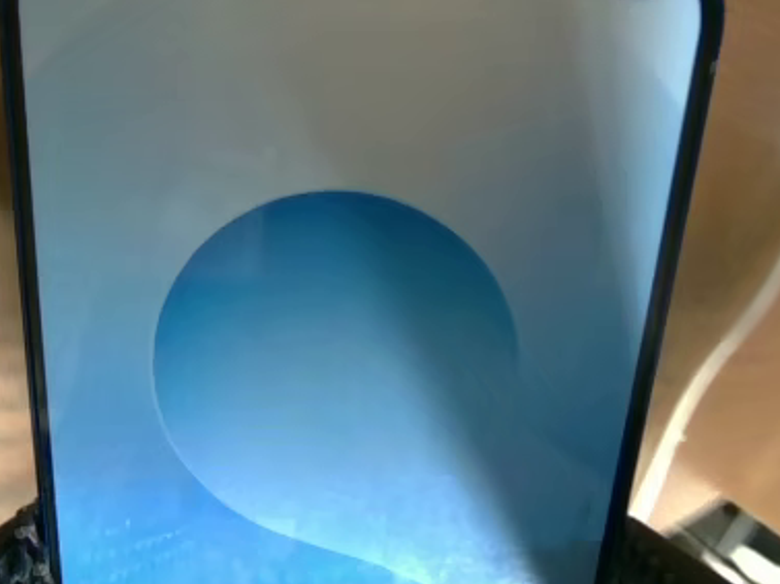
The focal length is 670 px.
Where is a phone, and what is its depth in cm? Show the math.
Location: (358, 141)
Opposite edges: (25, 317), (663, 317)
Size in pixels = 663 - 25 = 638 px
Physical size ≈ 7.5 cm
Distance = focal length × physical size / size in pixels = 670 × 7.5 / 638 = 7.9 cm
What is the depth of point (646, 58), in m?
0.070
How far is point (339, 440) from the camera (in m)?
0.082
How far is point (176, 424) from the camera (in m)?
0.081
